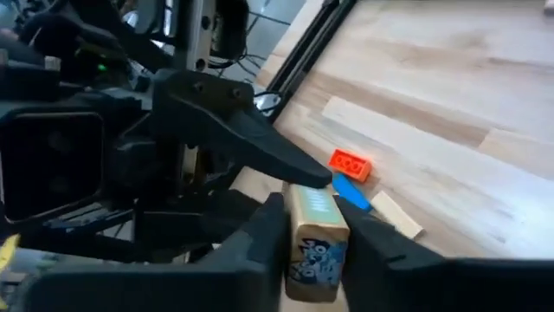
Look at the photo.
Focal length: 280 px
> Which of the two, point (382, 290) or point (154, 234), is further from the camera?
point (154, 234)
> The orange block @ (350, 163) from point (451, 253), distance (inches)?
6.6
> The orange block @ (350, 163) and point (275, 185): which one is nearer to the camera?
orange block @ (350, 163)
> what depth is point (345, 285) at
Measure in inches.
3.4
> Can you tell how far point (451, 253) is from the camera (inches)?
12.8
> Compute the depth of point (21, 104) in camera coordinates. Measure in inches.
4.5
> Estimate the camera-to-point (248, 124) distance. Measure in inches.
5.2
